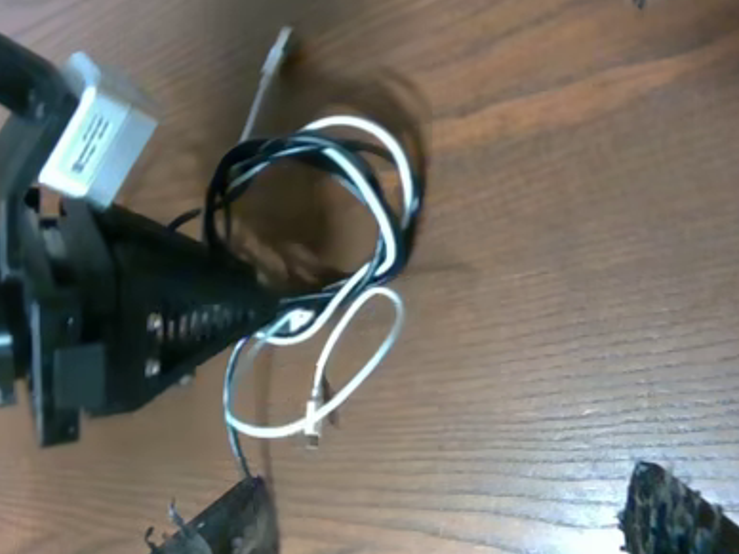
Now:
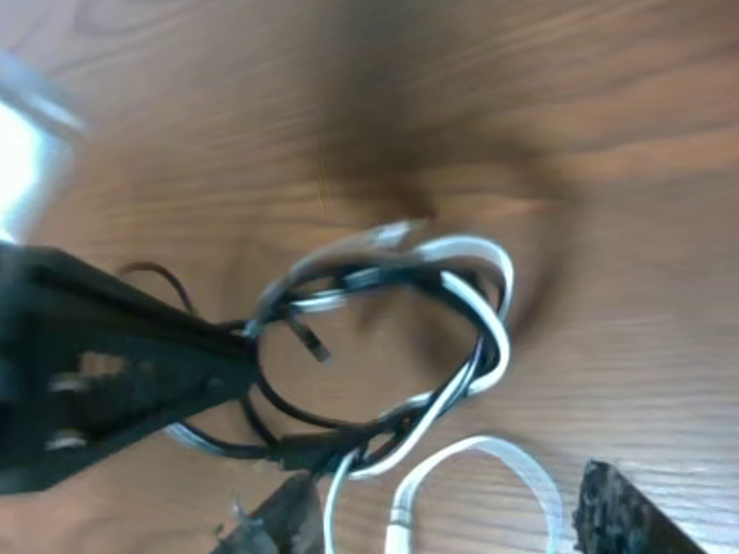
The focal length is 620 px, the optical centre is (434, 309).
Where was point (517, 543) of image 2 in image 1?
[435, 506]
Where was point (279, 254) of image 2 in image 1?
hidden
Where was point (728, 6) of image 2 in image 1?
out of view
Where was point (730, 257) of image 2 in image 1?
[594, 205]
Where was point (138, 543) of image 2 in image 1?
out of view
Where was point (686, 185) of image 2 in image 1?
[549, 140]
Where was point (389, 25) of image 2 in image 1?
[260, 9]
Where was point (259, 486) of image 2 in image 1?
[187, 485]
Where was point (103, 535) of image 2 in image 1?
out of view
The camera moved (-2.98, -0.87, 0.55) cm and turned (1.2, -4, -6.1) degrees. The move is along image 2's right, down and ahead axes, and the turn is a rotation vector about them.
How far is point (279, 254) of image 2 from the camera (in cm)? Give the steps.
Match in image 1: hidden, so can't triangulate
Estimated depth ≈ 39.3 cm
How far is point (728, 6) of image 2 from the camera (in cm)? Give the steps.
Match in image 1: out of view, so can't triangulate
Estimated depth ≈ 24.5 cm
